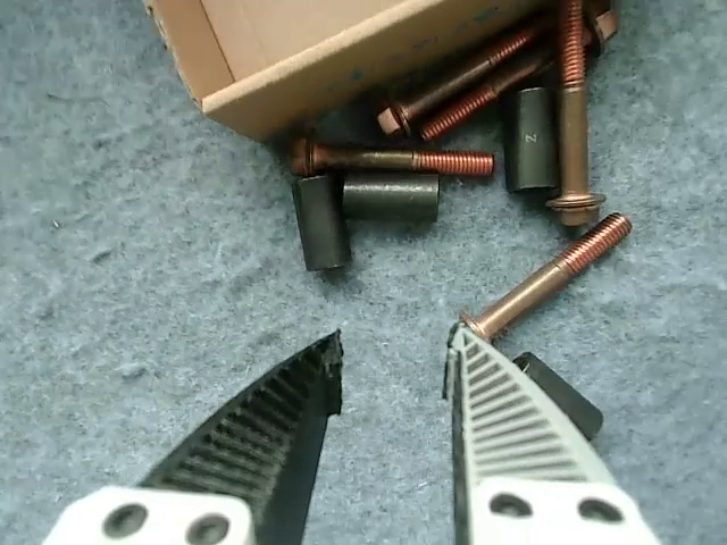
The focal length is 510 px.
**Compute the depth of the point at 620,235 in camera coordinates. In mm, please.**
182

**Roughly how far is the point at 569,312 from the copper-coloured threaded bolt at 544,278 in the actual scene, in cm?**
1.9

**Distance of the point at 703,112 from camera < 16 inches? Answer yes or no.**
Yes.

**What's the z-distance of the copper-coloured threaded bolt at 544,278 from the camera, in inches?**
7.3

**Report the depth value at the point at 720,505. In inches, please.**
7.5

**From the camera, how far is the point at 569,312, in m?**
0.192

